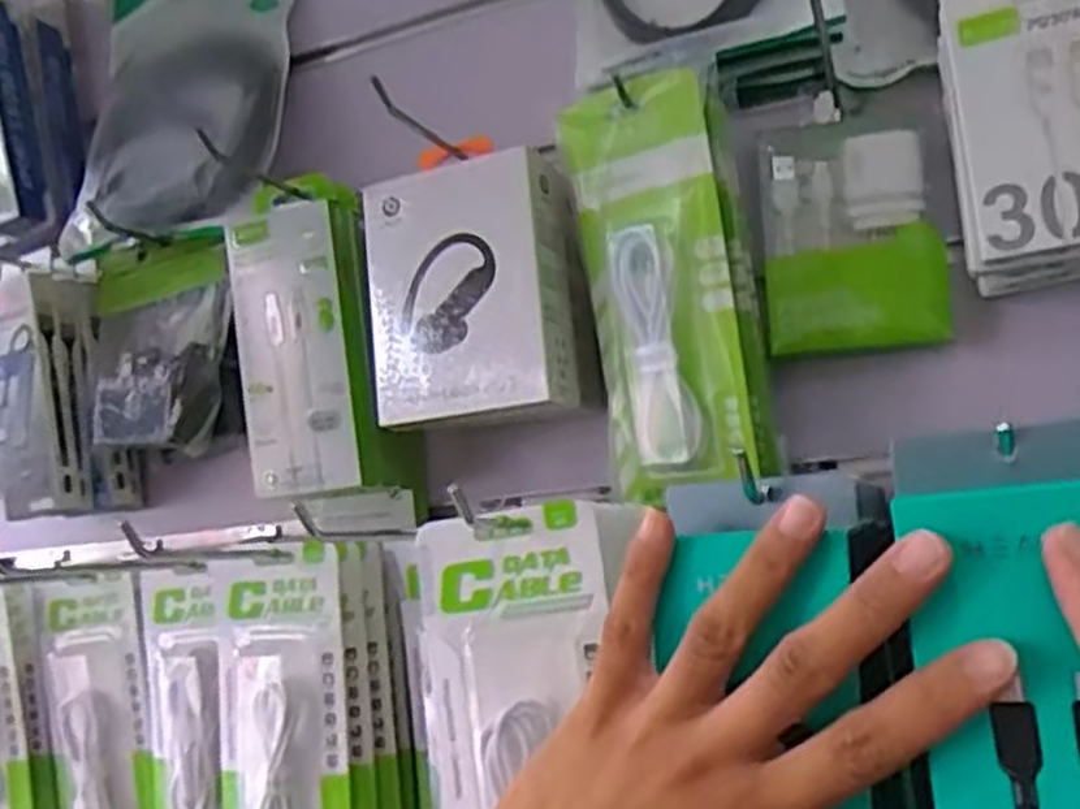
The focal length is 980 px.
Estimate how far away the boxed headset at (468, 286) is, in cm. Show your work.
Opposite edges: (489, 153), (489, 421)
Real size ≈ 14.1 cm
Apparent size = 421 - 153 = 268 px
Depth = focal length × real size / apparent size = 980 × 14.1 / 268 = 51.6 cm
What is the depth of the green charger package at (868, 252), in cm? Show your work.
Opposite edges: (856, 119), (856, 351)
Real size ≈ 11.6 cm
Apparent size = 351 - 119 = 232 px
Depth = focal length × real size / apparent size = 980 × 11.6 / 232 = 49.0 cm
